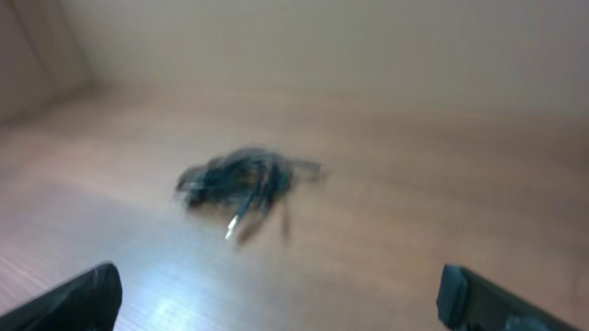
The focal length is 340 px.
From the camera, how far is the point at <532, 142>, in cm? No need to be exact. 47 centimeters
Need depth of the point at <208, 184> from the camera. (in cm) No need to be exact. 45 centimeters
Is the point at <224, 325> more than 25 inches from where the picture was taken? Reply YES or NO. NO
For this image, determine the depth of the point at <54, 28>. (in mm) 861 millimeters
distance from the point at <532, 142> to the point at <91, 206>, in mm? 631 millimeters
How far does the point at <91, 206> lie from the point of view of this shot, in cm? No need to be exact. 48 centimeters
